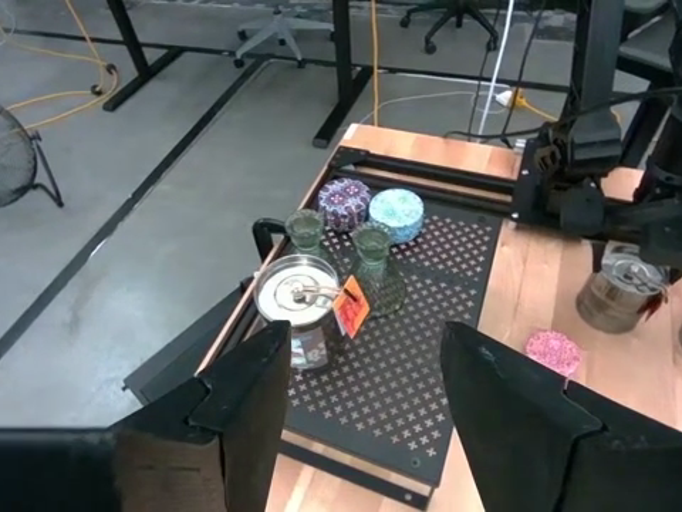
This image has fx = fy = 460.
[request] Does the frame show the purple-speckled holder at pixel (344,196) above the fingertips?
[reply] Yes.
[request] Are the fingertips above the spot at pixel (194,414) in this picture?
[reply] Yes.
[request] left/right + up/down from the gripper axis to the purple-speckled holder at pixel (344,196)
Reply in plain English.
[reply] The in-plane displacement from the gripper axis to the purple-speckled holder at pixel (344,196) amounts to 1.4 cm right and 6.0 cm down.
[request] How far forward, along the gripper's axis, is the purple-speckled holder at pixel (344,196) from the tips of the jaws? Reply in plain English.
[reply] The fingertips would come level with the purple-speckled holder at pixel (344,196) after a forward move of 44.2 cm.
